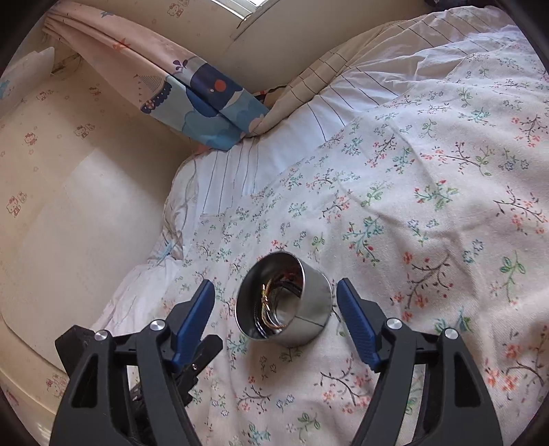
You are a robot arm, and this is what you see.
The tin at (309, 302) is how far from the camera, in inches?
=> Around 7.0 in.
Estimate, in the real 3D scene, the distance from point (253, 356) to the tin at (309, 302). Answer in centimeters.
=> I get 11.4 cm.
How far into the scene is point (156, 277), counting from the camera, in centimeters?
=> Estimated at 53.8 cm.
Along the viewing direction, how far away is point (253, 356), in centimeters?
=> Around 22.3 cm.
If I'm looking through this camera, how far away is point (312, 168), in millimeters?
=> Looks like 381 mm.
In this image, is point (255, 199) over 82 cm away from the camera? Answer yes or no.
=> No
